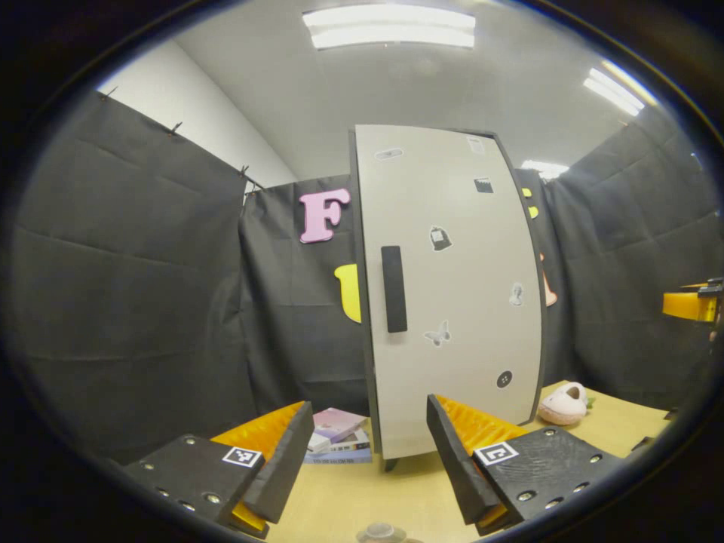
Question: Which lies at the greater depth: the spot at [265, 173] or the cabinet door at [447, 295]?
a. the cabinet door at [447, 295]
b. the spot at [265, 173]
Answer: b

Question: How far into the scene is the dark vertical handle at [394, 289], counting from the camera?
a. 0.4 meters
b. 0.7 meters
c. 2.5 meters
d. 1.4 meters
Answer: a

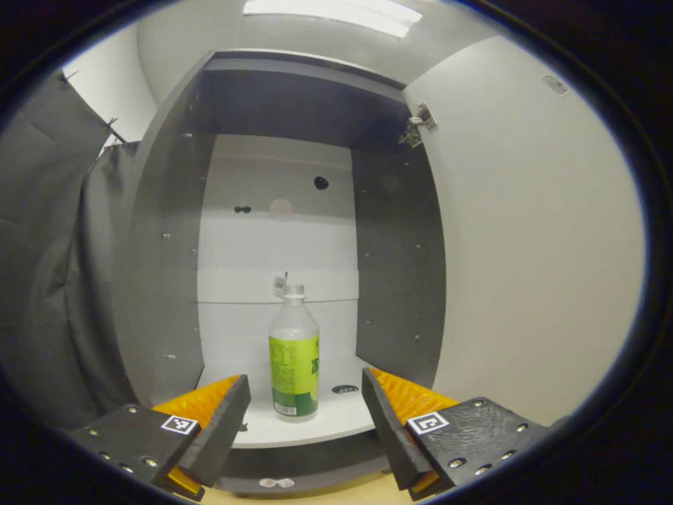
Question: Which lies at the greater depth: the bottle at [293, 354] or the spot at [371, 145]?
a. the spot at [371, 145]
b. the bottle at [293, 354]
Answer: a

Question: How far into the scene is the spot at [289, 358], counting from the camera?
a. 0.4 meters
b. 0.2 meters
Answer: b

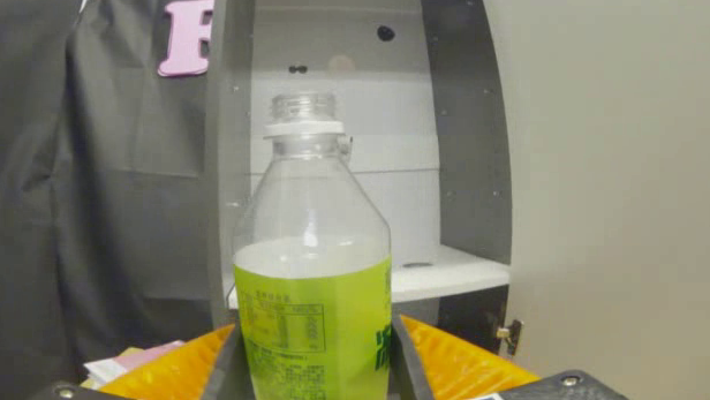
Question: Which lies at the greater depth: the spot at [414, 307] or the spot at [148, 15]?
a. the spot at [414, 307]
b. the spot at [148, 15]
Answer: b

Question: How far into the scene is the spot at [523, 5], counting from the camera?
a. 0.4 meters
b. 0.7 meters
Answer: a

